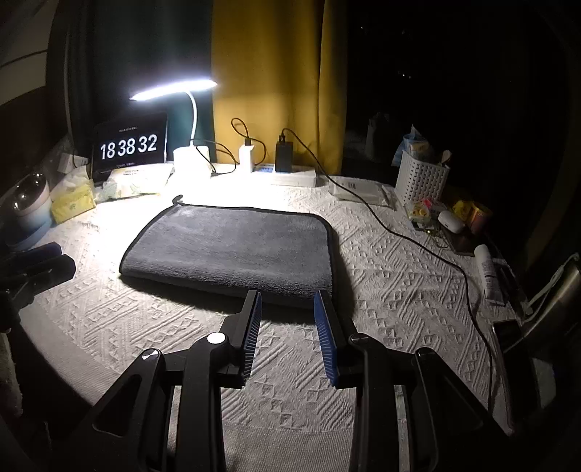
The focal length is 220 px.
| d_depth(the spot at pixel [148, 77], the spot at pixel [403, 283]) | 129 millimetres |
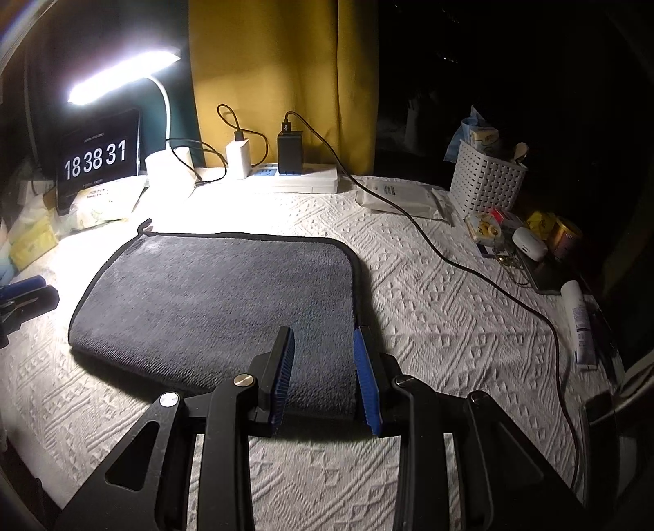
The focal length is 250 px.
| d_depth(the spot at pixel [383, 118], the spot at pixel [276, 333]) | 181 millimetres |
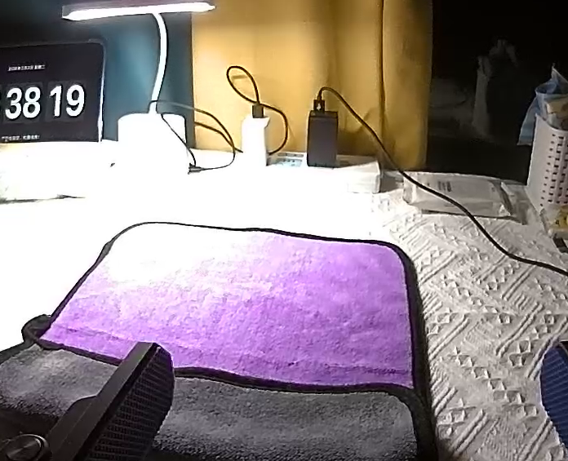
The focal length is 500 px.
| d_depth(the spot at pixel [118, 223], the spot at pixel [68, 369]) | 221 millimetres |
